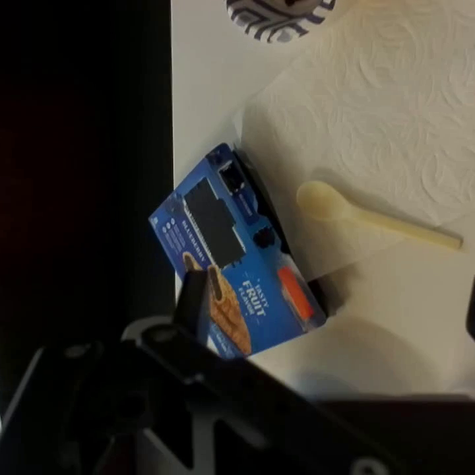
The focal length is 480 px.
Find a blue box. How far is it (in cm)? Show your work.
Pixel: (218, 236)
Opposite edges: (184, 179), (272, 346)
Size in the image = √((272 − 184)² + (346 − 179)²) = 189 px
Real size ≈ 19.5 cm
Distance = focal length × real size ÷ size in the image = 480 × 19.5 ÷ 189 = 49.5 cm
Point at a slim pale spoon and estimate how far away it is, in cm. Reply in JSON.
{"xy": [320, 200], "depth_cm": 44.2}
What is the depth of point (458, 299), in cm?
38.2
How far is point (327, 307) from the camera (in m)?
0.477
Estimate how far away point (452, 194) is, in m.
0.360
